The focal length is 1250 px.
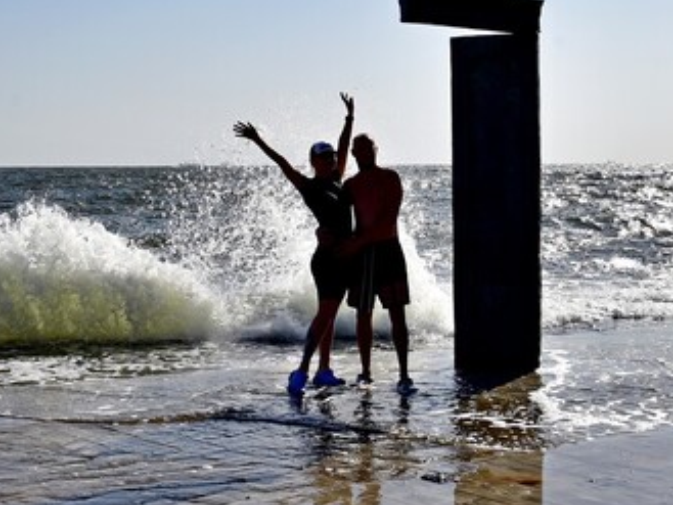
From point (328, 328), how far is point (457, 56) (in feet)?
7.80

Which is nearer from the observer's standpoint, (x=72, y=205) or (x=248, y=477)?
(x=248, y=477)

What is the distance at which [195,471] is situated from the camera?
6178 millimetres

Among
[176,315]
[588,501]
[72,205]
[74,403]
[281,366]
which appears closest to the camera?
[588,501]

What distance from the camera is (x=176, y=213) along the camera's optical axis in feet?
169

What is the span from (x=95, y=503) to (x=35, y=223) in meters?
11.2

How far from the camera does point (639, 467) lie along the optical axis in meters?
6.22

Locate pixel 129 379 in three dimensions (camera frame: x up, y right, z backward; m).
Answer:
(-1.02, -1.66, -9.99)

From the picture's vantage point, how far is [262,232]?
86.7ft

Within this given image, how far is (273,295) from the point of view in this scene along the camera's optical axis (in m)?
15.9

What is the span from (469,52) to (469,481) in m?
4.43

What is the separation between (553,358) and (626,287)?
35.6ft

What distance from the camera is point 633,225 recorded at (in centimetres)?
4688

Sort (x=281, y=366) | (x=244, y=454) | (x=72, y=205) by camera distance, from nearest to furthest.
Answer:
1. (x=244, y=454)
2. (x=281, y=366)
3. (x=72, y=205)

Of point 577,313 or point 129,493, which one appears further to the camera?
point 577,313

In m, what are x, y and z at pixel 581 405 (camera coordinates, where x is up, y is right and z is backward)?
(-0.99, 1.57, -8.18)

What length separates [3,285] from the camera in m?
14.7

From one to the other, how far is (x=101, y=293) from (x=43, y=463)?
852 centimetres

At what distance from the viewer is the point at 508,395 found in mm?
8496

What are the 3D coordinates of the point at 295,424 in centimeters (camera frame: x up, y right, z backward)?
(-103, -25, -748)

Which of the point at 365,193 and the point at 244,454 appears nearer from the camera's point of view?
the point at 244,454

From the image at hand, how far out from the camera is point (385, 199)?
340 inches

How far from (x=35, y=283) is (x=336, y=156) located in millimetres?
7302
